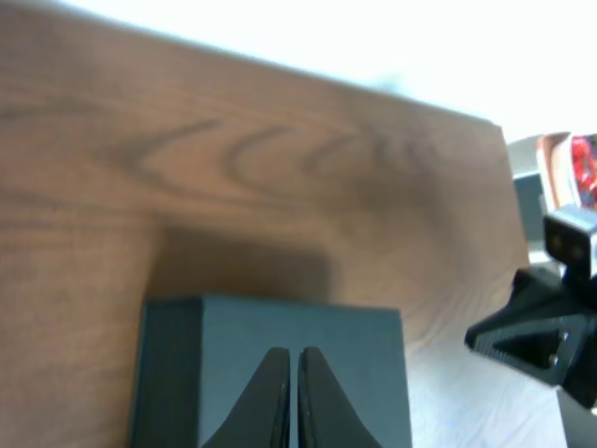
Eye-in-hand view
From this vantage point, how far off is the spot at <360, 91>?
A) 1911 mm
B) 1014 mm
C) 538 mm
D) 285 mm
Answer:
C
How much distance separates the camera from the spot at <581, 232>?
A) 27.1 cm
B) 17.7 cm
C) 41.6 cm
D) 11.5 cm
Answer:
A
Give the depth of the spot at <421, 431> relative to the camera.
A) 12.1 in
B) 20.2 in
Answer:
B
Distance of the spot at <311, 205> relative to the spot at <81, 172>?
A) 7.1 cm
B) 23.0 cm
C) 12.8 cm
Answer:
B
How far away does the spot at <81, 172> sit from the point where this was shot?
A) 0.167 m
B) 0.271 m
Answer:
B
